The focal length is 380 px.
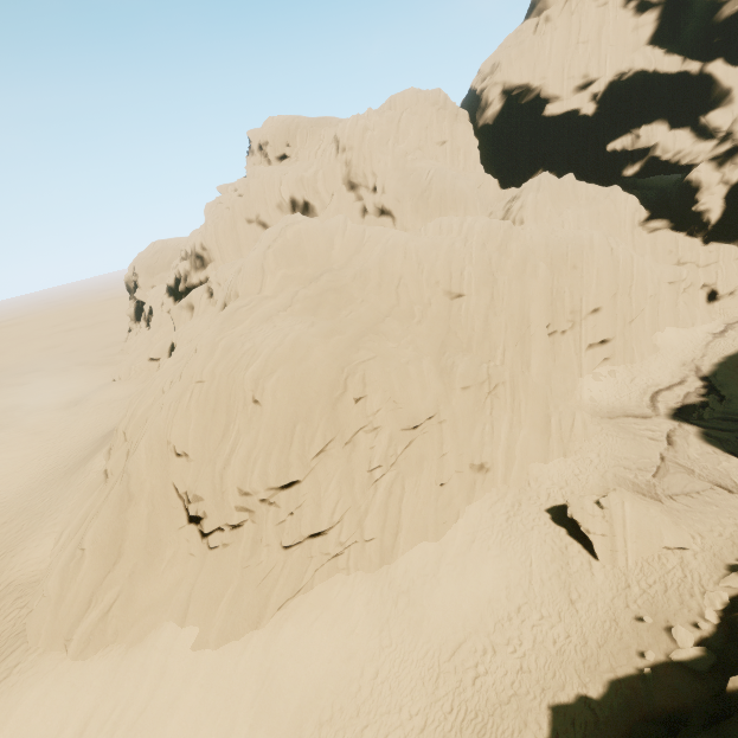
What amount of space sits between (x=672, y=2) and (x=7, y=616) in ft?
229

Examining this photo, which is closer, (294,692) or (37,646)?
(294,692)

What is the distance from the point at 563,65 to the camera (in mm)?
41810

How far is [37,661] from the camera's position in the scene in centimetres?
1430

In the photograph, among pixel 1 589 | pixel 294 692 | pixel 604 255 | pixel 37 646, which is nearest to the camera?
pixel 294 692

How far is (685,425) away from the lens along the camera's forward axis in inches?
906

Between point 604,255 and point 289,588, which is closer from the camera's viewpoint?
point 289,588

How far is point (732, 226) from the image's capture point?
1378 inches

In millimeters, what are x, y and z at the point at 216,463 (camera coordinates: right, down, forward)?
(-6157, 3810, 15345)

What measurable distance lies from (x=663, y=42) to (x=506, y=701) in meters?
56.2

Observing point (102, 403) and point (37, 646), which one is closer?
point (37, 646)

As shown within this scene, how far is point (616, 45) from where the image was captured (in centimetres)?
4039

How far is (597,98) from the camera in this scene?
134 feet

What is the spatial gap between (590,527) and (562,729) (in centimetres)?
786

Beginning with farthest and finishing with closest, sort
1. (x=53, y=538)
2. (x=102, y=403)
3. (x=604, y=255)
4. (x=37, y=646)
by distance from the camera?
1. (x=102, y=403)
2. (x=604, y=255)
3. (x=53, y=538)
4. (x=37, y=646)

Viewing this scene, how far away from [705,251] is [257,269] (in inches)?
1618

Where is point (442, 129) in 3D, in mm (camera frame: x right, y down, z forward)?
(9016, -29431, 46286)

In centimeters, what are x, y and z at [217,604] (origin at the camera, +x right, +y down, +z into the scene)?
(-600, 931, 1511)

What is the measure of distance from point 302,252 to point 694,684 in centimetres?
2612

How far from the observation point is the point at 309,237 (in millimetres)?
25553

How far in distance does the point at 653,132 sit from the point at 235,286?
1734 inches

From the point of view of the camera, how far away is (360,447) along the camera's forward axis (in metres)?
17.7

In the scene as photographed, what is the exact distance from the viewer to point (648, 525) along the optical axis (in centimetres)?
1678
